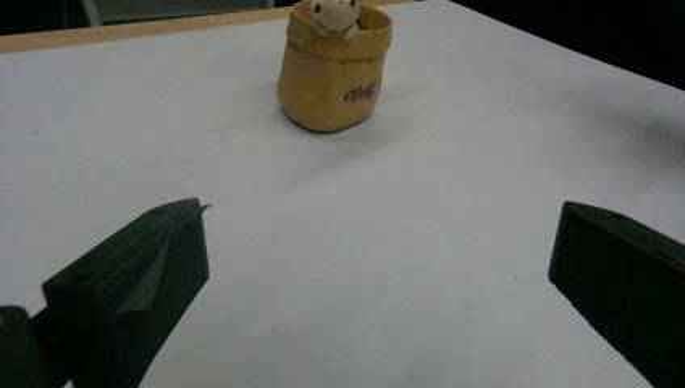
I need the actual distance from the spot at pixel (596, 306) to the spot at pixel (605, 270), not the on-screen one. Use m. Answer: 0.008 metres
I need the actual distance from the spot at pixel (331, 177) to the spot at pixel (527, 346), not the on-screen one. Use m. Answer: 0.149 metres
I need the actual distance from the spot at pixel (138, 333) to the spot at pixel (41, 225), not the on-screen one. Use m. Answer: 0.171 metres
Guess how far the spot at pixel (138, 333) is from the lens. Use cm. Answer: 6.2 centimetres
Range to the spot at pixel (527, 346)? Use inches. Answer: 6.7 inches
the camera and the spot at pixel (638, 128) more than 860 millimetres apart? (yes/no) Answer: no
